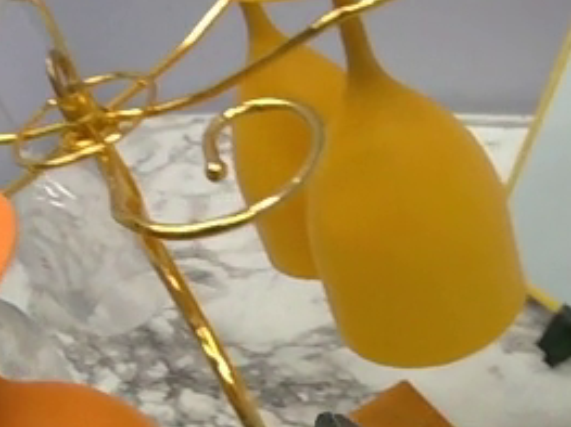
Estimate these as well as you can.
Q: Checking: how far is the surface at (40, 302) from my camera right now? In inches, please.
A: 30.6 inches
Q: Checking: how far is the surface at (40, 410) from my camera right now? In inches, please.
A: 10.1 inches
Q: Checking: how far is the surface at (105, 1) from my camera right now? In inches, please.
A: 36.2 inches
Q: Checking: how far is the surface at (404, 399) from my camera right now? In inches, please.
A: 21.4 inches
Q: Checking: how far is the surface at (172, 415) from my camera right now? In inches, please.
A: 24.4 inches
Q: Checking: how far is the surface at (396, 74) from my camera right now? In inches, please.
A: 31.8 inches
